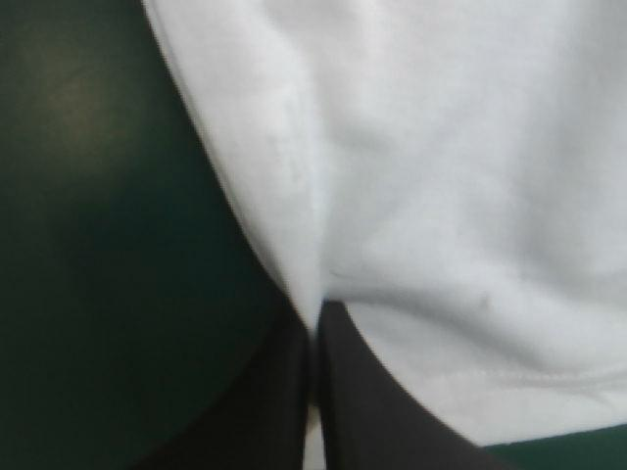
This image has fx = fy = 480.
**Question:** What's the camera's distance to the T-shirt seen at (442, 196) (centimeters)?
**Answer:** 10.1 cm

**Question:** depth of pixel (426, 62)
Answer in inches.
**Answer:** 3.5 in

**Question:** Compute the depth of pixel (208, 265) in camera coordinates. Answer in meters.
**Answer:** 0.104 m

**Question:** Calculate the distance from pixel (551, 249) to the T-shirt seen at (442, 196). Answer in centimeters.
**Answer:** 2.8 cm

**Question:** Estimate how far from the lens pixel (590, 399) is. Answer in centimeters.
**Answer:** 12.8 cm

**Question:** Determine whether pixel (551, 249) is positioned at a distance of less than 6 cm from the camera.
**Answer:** No

